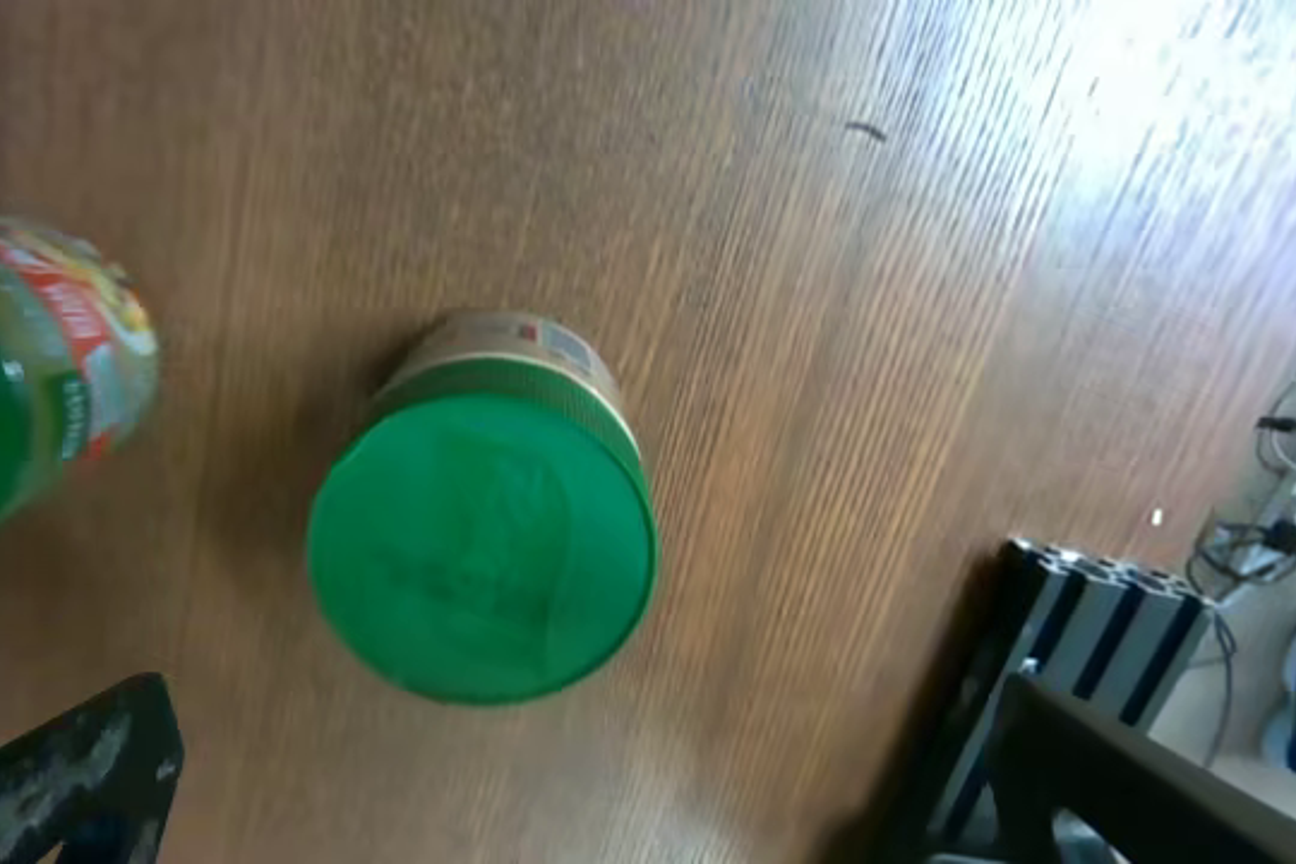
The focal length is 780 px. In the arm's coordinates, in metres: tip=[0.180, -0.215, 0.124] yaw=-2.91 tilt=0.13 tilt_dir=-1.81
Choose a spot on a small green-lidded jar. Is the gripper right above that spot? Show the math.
Small green-lidded jar: at (481, 538)
Going straight down, the gripper lands at: (577, 529)
Gap right in the picture ≈ -0.018 m
Gap up in the picture ≈ -0.002 m
Picture right, in the arm's axes = (cos(yaw), sin(yaw)) = (cos(-2.91), sin(-2.91)) = (-0.973, -0.230)
Picture up, in the arm's axes = (-sin(yaw), cos(yaw)) = (0.230, -0.973)
Move = gap right * picture right + gap up * picture up = -0.018 * (-0.973, -0.230) + (-0.002) * (0.230, -0.973) = (0.017, 0.006) m
Goal = tip + move = (0.180, -0.215) + (0.017, 0.006) = (0.197, -0.209) m
Distance to move = sqrt(0.017^2 + 0.006^2) = 0.018 m
Lined up (within 0.02 m)? 0.018 < 0.02, so yes
